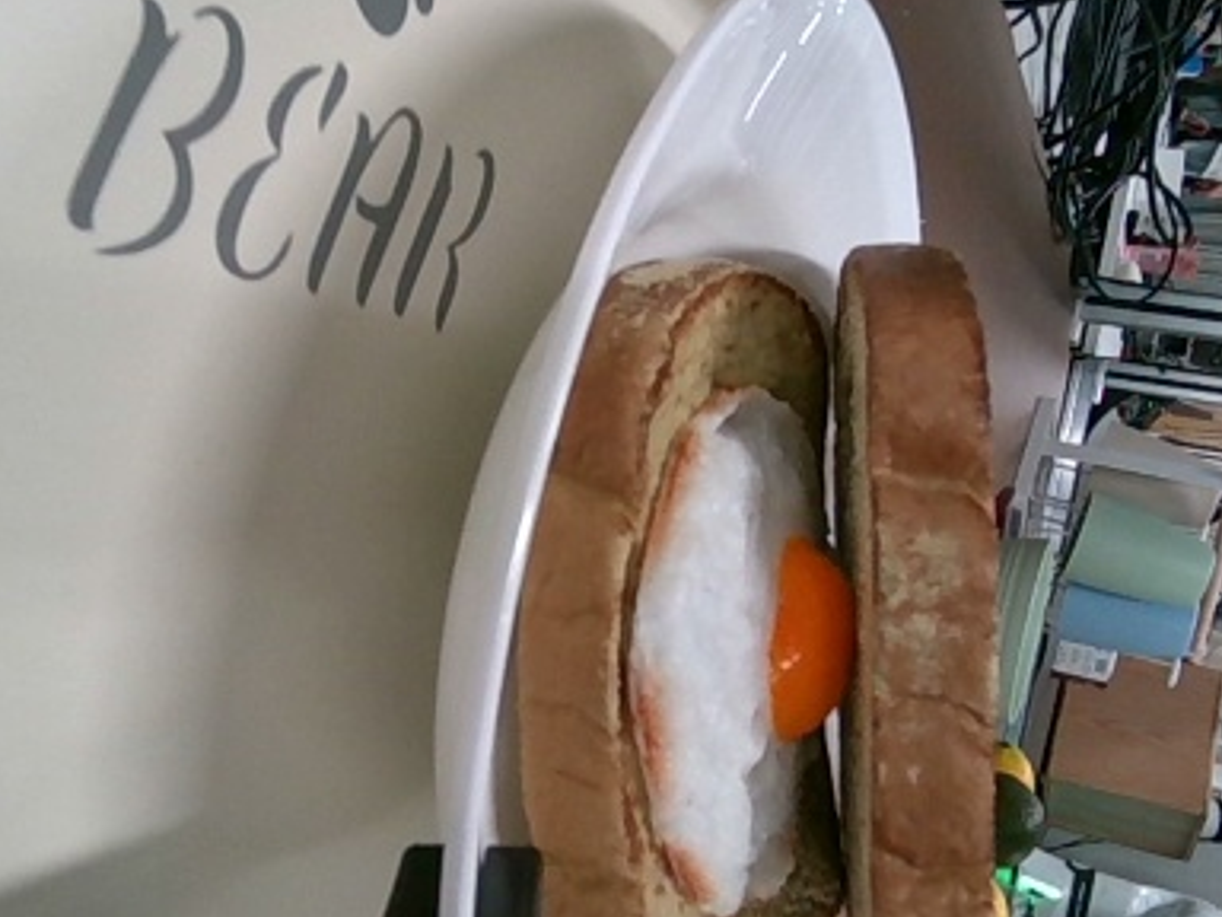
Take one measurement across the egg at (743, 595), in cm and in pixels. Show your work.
True span ≈ 8.9 cm
Opposite edges: (715, 915), (762, 392)
Span in pixels = √((762 - 715)² + (915 - 392)²) = 525 px
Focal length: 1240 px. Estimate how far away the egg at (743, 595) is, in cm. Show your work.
Depth = focal length × true span / span in pixels = 1240 × 8.9 / 525 = 21.0 cm
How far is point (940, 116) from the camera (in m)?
0.512
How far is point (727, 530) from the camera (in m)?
0.202
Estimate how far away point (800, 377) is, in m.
0.231
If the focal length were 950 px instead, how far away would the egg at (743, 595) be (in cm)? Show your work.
Depth = focal length × true span / span in pixels = 950 × 8.9 / 525 = 16.1 cm
